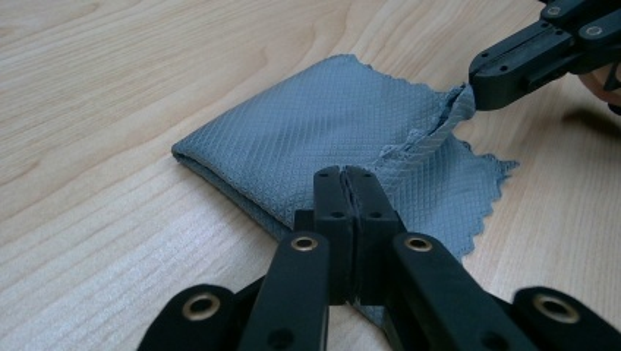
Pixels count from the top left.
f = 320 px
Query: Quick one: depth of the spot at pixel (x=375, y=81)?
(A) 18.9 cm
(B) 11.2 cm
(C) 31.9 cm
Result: A
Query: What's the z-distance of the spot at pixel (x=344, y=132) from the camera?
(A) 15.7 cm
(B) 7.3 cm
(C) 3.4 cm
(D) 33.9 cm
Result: A
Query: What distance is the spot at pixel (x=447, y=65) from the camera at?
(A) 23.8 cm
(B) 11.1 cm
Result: A
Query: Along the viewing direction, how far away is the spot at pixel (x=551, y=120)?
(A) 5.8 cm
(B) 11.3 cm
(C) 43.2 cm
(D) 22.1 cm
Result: D
